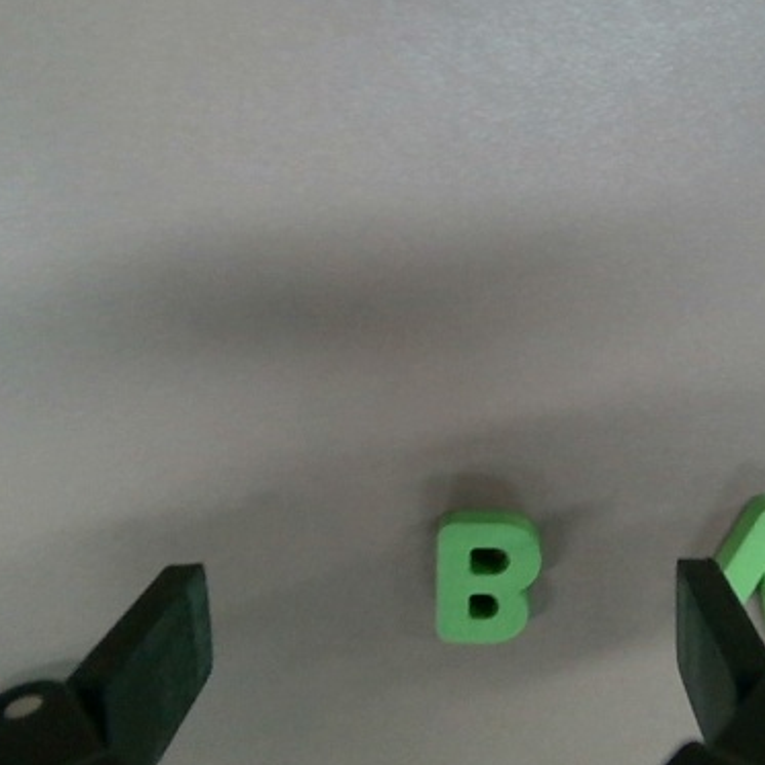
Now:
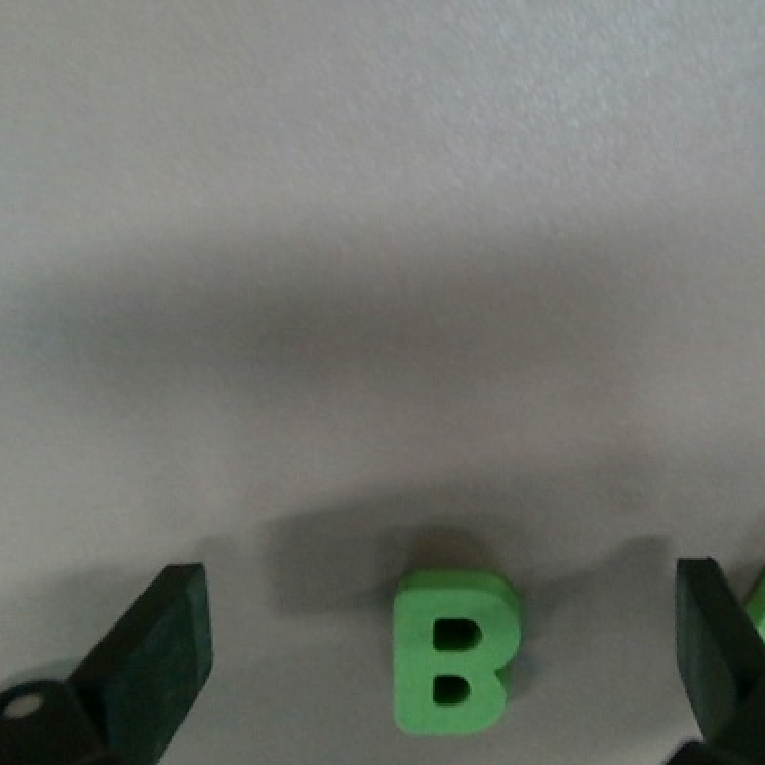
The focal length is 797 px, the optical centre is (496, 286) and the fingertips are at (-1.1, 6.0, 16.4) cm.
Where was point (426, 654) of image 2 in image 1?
[463, 577]
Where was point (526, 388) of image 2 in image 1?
[545, 361]
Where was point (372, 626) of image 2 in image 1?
[417, 553]
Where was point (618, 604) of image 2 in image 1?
[621, 539]
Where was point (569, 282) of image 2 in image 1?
[583, 274]
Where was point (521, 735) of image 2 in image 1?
[541, 643]
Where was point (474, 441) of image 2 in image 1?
[502, 404]
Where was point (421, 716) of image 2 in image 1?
[458, 628]
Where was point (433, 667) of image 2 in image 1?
[469, 588]
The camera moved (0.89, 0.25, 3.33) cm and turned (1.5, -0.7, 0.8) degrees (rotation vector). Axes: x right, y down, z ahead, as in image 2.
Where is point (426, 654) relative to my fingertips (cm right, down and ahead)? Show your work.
Match in image 1: (463, 577)
Lens distortion: small
Corrected for the turn = (463, 577) rotated by (-1.5, 0.7, -0.8) degrees = (477, 601)
Parallax in y = 601 - 654 = -53 px
Pixels from centre = 601 - 286 = 315 px
Depth = (focal length × move down - pixels from centre × move ahead) / parallax = (797 × 0.25 - 315 × 3.33) / (-53) = (199.25 - 1048.95) / (-53) = -849.7 / (-53) = 16.0 cm
Right of the camera = (x - centre x) × depth / focal length = (426 - 496) × 16.0 / 797 = -1.4 cm
Down from the camera = (y - centre y) × depth / focal length = (654 - 286) × 16.0 / 797 = 7.4 cm
From the fingertips = (right, down, depth) - fingertips = (-1.4, 7.4, 16.0) - (-1.1, 6.0, 16.4) = (-0.3, 1.4, -0.4) cm
Between the fingers? maybe
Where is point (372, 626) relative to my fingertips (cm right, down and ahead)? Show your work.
Match in image 1: (417, 553)
Lens distortion: small
Corrected for the turn = (417, 553) rotated by (-1.5, 0.7, -0.8) degrees = (430, 577)
Parallax in x = 430 - 372 = 58 px
Pixels from centre = 430 - 496 = -66 px
Depth = (focal length × move right - pixels from centre × move ahead) / parallax = (797 × 0.89 - (-66) × 3.33) / 58 = (709.33 - (-219.78)) / 58 = 929.11 / 58 = 16.0 cm
Right of the camera = (x - centre x) × depth / focal length = (372 - 496) × 16.0 / 797 = -2.5 cm
Down from the camera = (y - centre y) × depth / focal length = (626 - 286) × 16.0 / 797 = 6.8 cm
From the fingertips = (right, down, depth) - fingertips = (-2.5, 6.8, 16.0) - (-1.1, 6.0, 16.4) = (-1.4, 0.8, -0.4) cm
Between the fingers? yes
